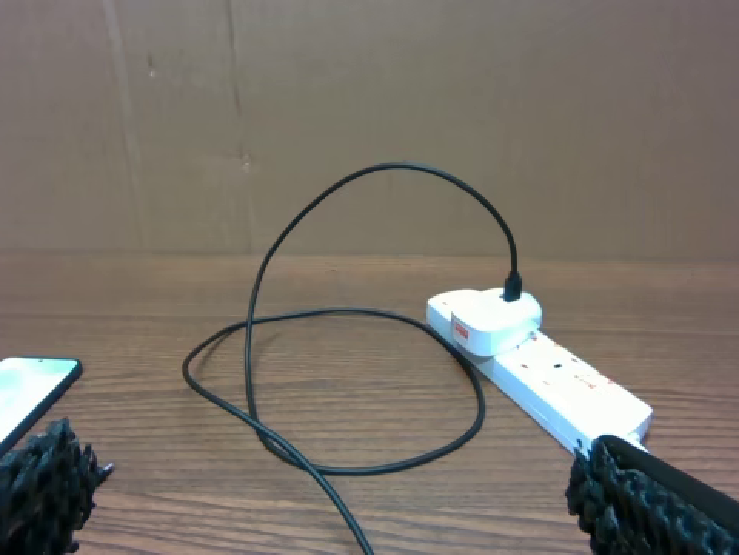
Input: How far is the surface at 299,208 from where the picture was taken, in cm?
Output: 61.9 cm
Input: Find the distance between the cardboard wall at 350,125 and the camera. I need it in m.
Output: 0.574 m
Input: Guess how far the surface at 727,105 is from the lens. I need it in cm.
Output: 54.8 cm
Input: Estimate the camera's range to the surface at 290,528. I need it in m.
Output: 0.286 m
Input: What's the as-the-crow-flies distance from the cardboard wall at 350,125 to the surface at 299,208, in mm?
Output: 119 mm
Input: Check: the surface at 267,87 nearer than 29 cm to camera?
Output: no
